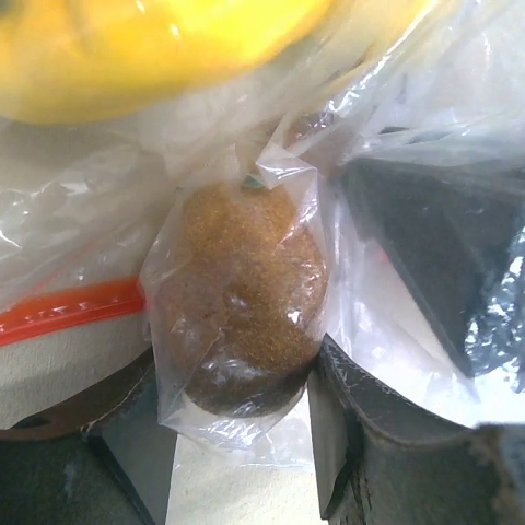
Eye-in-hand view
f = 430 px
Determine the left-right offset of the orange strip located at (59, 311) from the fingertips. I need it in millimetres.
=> 53 left
